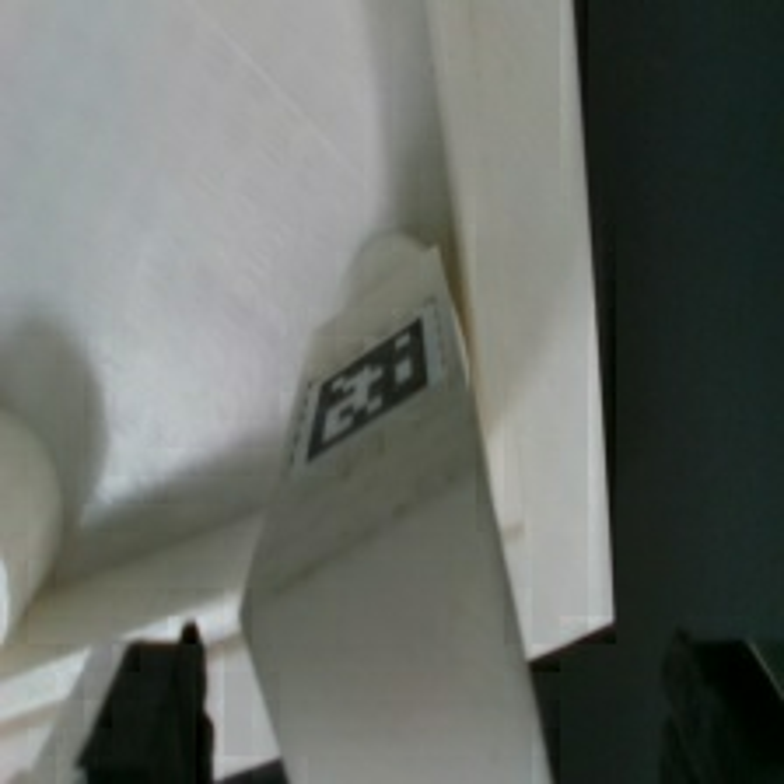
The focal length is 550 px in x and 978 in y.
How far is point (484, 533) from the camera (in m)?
0.063
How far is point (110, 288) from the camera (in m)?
0.144
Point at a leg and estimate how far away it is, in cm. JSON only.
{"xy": [379, 561], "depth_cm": 6.4}
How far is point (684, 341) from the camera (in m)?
0.154
